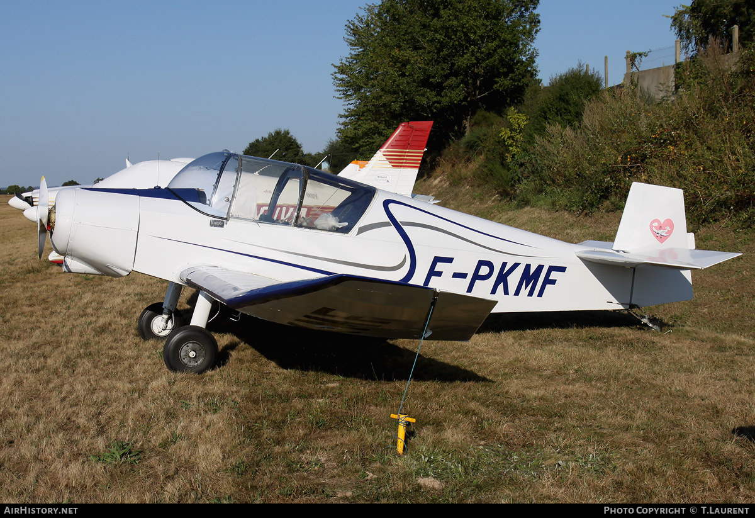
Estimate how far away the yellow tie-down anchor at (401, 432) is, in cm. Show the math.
Edge pixels: (394, 413), (401, 454)
Actual size ≈ 28.4 cm
Size in the image = √((401 − 394)² + (454 − 413)²) = 42 px
Focal length ≈ 520 px
Distance = focal length × actual size ÷ size in the image = 520 × 28.4 ÷ 42 = 351.6 cm
